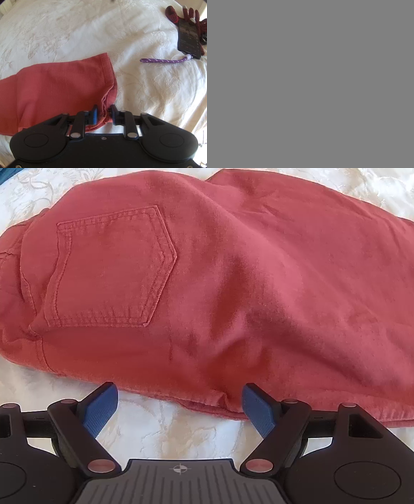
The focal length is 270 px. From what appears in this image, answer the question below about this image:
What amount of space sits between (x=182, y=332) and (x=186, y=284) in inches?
1.32

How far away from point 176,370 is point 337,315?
0.416ft

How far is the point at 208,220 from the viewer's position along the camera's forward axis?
17.8 cm

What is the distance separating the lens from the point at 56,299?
19.7 cm

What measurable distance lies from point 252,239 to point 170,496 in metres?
0.168

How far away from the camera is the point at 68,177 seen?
0.952 ft

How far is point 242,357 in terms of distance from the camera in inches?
7.40

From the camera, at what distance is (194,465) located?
0.209ft

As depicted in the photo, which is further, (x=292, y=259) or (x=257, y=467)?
(x=292, y=259)

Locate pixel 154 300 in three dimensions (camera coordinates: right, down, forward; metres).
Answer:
(-0.037, -0.025, 0.184)

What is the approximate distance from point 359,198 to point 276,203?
10.9 centimetres

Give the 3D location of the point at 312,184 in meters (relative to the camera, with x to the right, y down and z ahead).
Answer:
(0.107, -0.146, 0.216)

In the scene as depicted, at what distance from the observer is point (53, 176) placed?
0.299 m

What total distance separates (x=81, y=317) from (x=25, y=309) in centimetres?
8.2

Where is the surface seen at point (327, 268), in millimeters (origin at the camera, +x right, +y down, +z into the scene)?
(101, -55, 201)

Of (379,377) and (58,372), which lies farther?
(58,372)

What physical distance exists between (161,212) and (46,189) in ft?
0.827

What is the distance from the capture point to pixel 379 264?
19.4 centimetres

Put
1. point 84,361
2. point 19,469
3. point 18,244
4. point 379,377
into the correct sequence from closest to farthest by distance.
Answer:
point 19,469, point 379,377, point 84,361, point 18,244

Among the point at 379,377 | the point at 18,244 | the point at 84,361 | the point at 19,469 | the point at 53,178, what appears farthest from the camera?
the point at 53,178

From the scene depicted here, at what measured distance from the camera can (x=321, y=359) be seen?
7.02 inches

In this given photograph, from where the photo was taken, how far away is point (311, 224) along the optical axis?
21.1cm

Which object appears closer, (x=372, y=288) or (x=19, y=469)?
(x=19, y=469)
